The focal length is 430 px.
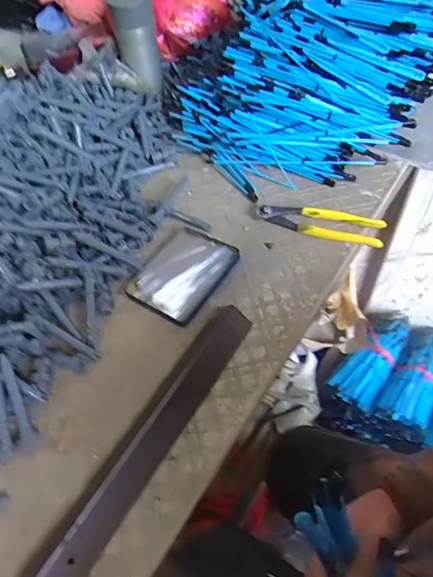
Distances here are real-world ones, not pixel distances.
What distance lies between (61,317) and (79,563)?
24.8 cm

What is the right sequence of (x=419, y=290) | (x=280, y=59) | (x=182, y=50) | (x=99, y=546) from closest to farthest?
1. (x=99, y=546)
2. (x=280, y=59)
3. (x=182, y=50)
4. (x=419, y=290)

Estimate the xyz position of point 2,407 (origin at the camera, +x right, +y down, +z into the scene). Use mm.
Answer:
(-214, 119, 427)

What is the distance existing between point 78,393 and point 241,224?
299 millimetres

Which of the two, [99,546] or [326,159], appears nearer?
[99,546]

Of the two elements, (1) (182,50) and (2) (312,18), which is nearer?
(2) (312,18)

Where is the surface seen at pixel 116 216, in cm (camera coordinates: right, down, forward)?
(-13.5, -9.7, 57.2)

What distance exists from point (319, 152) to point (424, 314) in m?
0.65

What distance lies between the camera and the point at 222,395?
1.454 ft

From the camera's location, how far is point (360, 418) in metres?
1.01

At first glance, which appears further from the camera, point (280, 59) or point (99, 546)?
point (280, 59)

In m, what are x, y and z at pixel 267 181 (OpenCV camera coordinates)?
(0.075, -0.156, 0.621)

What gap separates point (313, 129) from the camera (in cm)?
60.4

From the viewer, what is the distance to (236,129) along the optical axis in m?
0.64

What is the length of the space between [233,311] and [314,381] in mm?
618

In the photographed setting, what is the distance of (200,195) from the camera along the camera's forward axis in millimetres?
619

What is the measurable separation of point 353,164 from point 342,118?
0.07m

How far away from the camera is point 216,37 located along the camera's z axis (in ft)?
2.30

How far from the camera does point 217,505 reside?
1.00 m

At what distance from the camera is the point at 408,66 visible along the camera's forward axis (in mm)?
568

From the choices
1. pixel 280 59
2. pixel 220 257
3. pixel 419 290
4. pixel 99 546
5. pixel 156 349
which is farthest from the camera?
pixel 419 290

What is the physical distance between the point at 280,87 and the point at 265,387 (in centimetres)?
42.3

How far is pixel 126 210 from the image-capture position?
59.6 cm
